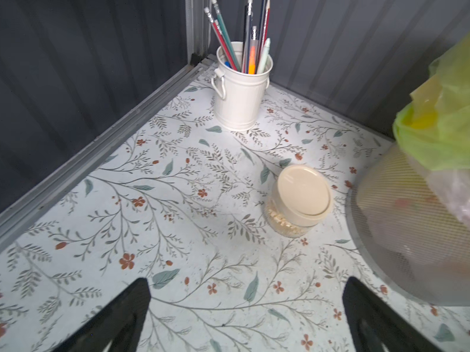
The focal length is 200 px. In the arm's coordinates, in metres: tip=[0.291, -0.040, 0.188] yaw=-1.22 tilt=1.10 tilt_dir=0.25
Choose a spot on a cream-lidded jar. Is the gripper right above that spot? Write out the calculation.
Cream-lidded jar: at (299, 201)
Where the gripper would land: (214, 311)
Error right in the image: about 0.090 m
Error up in the image: about 0.107 m
Image right, in the arm's axes = (cos(yaw), sin(yaw)) = (cos(-1.22), sin(-1.22)) = (0.344, -0.939)
Image up, in the arm's axes = (-sin(yaw), cos(yaw)) = (0.939, 0.344)
Move = error right * image right + error up * image up = 0.090 * (0.344, -0.939) + 0.107 * (0.939, 0.344) = (0.131, -0.048) m
Goal = tip + move = (0.291, -0.040) + (0.131, -0.048) = (0.422, -0.088) m
Length of the move = sqrt(0.131^2 + (-0.048)^2) = 0.140 m
Lined up (within 0.02 m)? 0.140 >= 0.02, so no
